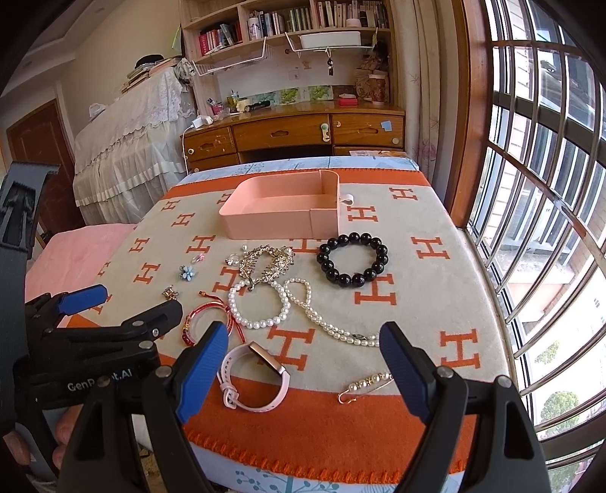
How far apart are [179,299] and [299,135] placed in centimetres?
96.8

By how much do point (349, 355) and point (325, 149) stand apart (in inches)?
40.80

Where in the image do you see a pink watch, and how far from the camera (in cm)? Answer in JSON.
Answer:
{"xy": [257, 379], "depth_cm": 19.1}

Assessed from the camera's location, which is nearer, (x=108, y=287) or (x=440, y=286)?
(x=440, y=286)

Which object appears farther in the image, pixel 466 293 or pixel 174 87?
pixel 174 87

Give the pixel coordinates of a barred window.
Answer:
[538, 189]

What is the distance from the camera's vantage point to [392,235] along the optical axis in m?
0.309

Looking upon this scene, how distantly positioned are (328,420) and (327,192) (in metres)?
0.355

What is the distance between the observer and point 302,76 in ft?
3.774

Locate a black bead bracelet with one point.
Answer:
(353, 259)

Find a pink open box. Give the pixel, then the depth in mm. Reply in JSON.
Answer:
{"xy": [280, 216], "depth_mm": 305}

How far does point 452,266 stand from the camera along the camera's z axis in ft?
0.831

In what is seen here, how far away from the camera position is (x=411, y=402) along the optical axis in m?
0.068

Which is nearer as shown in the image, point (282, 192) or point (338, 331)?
point (338, 331)

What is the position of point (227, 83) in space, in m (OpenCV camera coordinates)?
(-0.542, -1.256, 1.210)

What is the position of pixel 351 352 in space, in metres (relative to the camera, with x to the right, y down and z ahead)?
(0.044, 0.084, 0.200)

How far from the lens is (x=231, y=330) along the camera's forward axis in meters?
0.233

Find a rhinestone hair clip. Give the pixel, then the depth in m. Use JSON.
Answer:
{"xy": [266, 262], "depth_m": 0.302}

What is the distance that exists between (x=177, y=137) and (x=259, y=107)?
0.555 meters

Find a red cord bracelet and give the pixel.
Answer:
(207, 318)

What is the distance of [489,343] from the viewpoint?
17.2 centimetres

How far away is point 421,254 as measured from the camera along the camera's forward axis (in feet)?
0.905

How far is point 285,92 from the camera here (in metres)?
1.246
